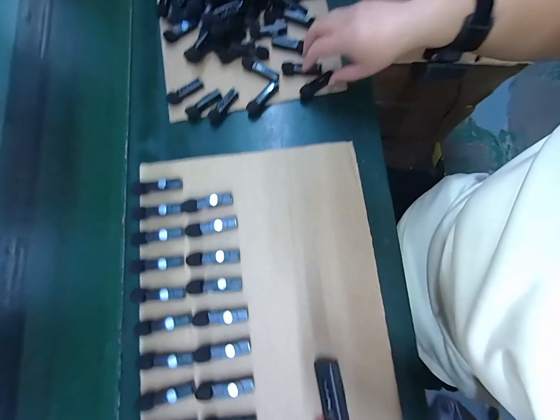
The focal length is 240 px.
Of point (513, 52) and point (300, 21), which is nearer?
point (513, 52)

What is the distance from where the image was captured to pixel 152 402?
270mm

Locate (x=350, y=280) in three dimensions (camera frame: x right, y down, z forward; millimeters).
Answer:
(88, 89, 306)

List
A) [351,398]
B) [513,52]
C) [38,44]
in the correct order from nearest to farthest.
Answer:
1. [351,398]
2. [513,52]
3. [38,44]

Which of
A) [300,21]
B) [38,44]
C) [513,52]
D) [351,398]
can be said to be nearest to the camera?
[351,398]

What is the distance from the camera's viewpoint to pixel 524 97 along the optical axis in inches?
39.13

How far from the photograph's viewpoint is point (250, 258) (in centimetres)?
31.1

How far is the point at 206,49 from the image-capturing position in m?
0.40

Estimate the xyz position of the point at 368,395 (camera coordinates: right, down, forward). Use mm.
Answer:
(100, 208, 274)

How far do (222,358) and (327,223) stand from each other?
0.21 meters

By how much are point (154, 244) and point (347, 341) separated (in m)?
0.26

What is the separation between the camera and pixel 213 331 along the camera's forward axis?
0.29 metres

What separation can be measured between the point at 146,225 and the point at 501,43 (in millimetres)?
486

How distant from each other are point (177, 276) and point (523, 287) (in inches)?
13.25

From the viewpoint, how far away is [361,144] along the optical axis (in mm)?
378

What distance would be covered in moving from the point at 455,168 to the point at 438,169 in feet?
0.21

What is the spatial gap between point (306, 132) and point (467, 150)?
1015 millimetres

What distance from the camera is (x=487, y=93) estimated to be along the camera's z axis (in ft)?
1.83

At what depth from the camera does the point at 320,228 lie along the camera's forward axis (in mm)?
327

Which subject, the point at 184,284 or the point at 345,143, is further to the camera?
the point at 345,143

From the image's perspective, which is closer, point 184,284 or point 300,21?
point 184,284

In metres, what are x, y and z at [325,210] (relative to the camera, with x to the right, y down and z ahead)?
(0.062, 0.001, 0.329)

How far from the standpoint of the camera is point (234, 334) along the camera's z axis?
28.8 cm
